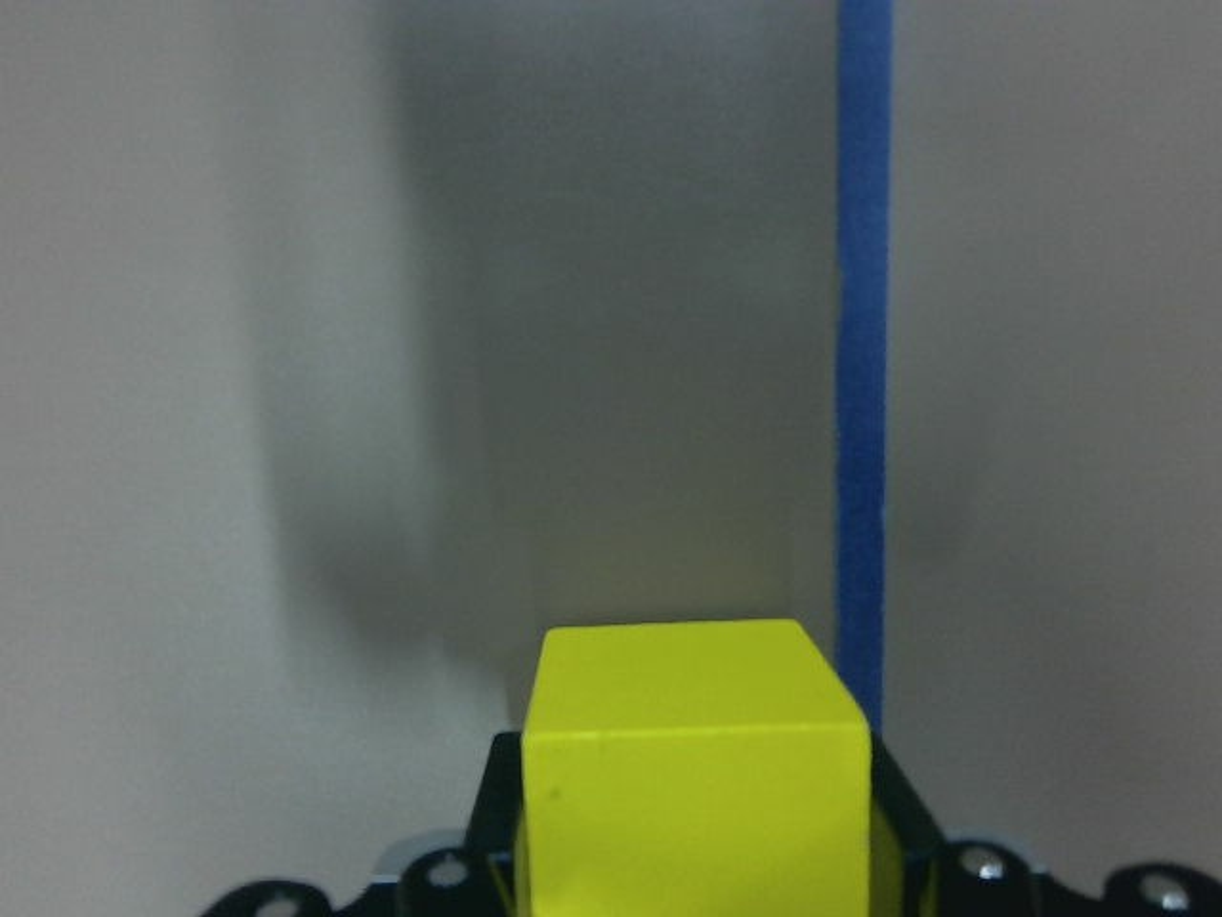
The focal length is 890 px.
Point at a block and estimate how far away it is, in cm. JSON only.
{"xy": [697, 753], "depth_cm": 12.4}
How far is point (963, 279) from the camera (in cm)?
17.1
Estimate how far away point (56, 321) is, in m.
0.17
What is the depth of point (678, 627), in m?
0.17
